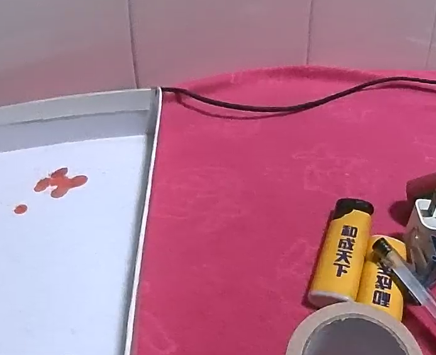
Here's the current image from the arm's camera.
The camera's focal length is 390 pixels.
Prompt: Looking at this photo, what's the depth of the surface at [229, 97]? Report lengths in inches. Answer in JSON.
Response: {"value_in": 14.8}

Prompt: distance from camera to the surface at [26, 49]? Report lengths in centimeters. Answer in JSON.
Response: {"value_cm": 34.0}

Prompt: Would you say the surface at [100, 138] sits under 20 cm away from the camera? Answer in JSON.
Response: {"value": false}

